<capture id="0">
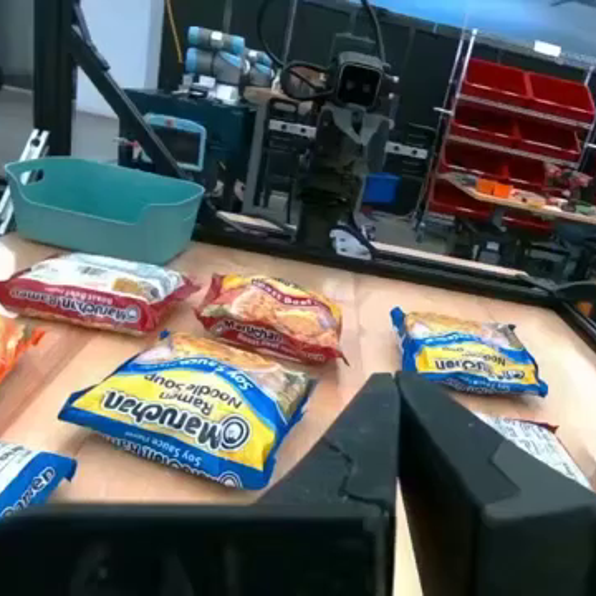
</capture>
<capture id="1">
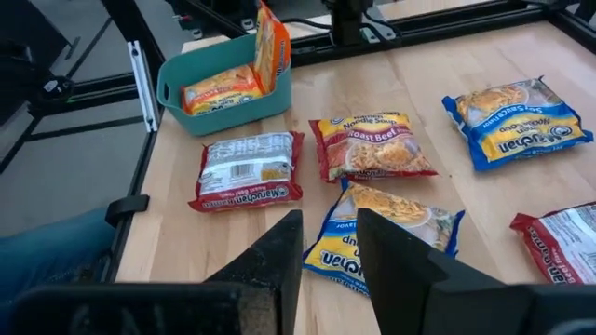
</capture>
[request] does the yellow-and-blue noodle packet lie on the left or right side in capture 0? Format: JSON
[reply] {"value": "left"}
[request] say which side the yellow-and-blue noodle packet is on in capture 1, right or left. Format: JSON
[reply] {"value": "right"}
